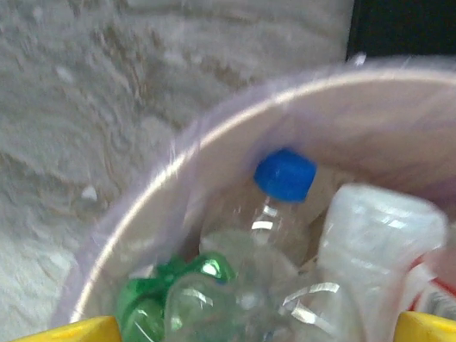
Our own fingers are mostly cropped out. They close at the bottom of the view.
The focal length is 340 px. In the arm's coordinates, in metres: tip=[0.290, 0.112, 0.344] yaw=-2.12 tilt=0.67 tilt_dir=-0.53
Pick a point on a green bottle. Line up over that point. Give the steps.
Green bottle: pixel (142, 316)
Spot straight below the gripper: (261, 293)
Error right in the image ≈ -0.050 m
Error up in the image ≈ 0.000 m
Image right, in the arm's axes = (cos(yaw), sin(yaw)) = (cos(-2.12), sin(-2.12)) = (-0.522, -0.853)
Image up, in the arm's axes = (-sin(yaw), cos(yaw)) = (0.853, -0.522)
Move = error right · image right + error up · image up = -0.050 · (-0.522, -0.853) + 0.000 · (0.853, -0.522) = (0.026, 0.043) m
Target = tip + move = (0.290, 0.112) + (0.026, 0.043) = (0.316, 0.155) m
Distance to move = √(0.026² + 0.043²) = 0.050 m
Lined up before the move (within 0.02 m)? 0.050 ≥ 0.02, so no
